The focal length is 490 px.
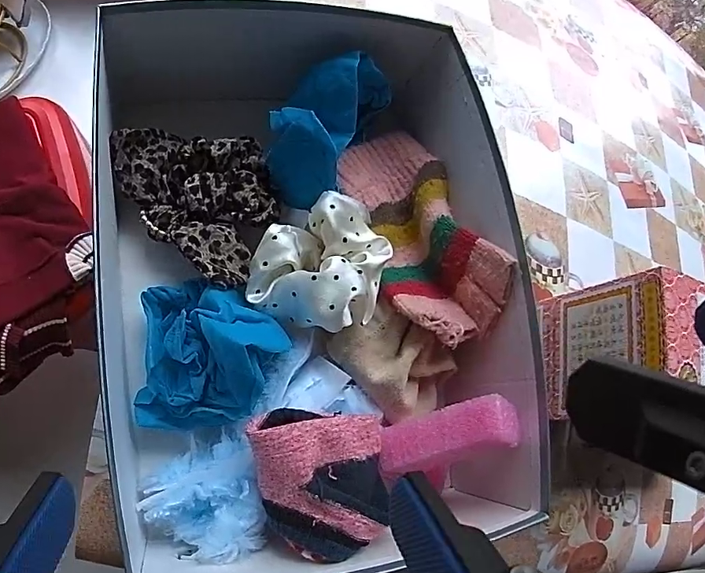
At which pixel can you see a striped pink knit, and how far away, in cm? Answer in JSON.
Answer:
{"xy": [433, 241], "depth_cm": 27.5}

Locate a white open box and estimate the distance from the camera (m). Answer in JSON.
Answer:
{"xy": [165, 52], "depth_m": 0.241}

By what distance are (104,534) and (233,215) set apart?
199 millimetres

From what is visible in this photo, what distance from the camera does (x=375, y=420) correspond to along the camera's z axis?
0.758 ft

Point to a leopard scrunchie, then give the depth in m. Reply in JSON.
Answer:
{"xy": [193, 194], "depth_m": 0.242}

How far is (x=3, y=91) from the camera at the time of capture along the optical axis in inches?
29.32

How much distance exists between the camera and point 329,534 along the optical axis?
7.44 inches

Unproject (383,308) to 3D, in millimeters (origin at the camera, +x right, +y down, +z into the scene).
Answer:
(17, 12, 271)

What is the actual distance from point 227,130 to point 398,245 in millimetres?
134

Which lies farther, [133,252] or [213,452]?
[133,252]

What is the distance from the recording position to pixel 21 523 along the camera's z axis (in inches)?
2.78

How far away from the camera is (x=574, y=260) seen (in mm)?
387

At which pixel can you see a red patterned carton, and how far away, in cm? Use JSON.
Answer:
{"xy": [629, 327], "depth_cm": 22.8}

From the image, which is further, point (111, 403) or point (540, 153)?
point (540, 153)

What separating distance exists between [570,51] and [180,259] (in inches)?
18.92

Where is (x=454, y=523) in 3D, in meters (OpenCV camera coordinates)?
(0.024, 0.048, 0.093)

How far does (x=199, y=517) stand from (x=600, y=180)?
1.465ft

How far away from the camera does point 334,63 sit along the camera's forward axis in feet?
0.855

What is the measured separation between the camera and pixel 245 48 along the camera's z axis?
25.8cm

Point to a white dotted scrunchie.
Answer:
(319, 268)

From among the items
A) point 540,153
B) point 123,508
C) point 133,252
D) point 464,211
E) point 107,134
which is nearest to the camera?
point 123,508

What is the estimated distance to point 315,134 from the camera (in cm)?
24.0
